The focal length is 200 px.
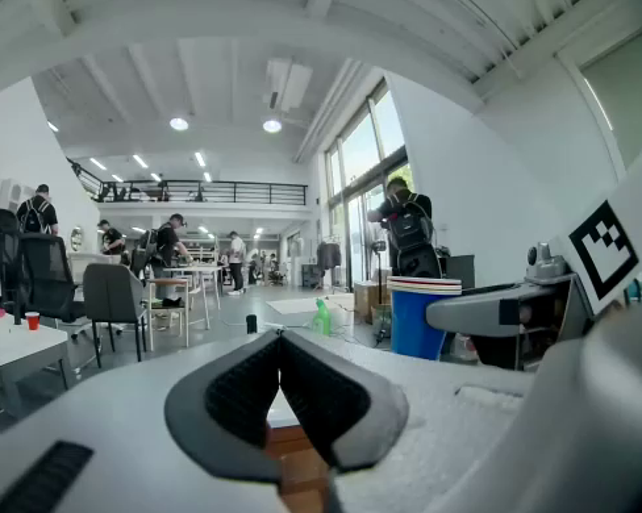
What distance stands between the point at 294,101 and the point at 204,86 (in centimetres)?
271.8

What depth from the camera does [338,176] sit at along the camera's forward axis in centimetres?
529.9

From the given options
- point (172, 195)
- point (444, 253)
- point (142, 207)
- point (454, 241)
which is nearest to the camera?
point (444, 253)

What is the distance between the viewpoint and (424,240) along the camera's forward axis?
156.9cm

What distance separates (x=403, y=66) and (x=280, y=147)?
602.3cm

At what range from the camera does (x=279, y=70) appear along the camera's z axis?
3244 millimetres

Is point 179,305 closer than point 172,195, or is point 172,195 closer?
point 179,305

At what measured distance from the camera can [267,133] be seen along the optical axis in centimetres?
597.6

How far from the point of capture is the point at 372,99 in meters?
3.605

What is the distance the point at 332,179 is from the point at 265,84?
3222mm

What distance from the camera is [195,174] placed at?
5.778m

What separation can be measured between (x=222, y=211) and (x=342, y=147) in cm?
405.1

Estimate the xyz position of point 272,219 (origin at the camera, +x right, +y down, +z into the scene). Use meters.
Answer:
(-1.596, -1.254, 6.433)

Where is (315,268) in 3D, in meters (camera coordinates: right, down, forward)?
(-0.168, 0.374, 5.921)

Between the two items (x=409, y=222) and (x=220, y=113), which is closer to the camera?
(x=409, y=222)

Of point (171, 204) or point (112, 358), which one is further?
point (171, 204)

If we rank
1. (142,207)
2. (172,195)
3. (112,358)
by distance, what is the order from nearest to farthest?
(112,358) < (142,207) < (172,195)

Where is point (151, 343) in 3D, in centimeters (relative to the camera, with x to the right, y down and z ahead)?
(-146.8, 86.1, 135.0)

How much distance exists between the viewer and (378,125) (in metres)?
3.660

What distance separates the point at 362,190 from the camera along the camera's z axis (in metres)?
4.378

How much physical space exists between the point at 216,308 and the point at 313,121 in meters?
5.114

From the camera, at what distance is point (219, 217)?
19.038 feet

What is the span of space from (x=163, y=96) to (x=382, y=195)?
6936mm
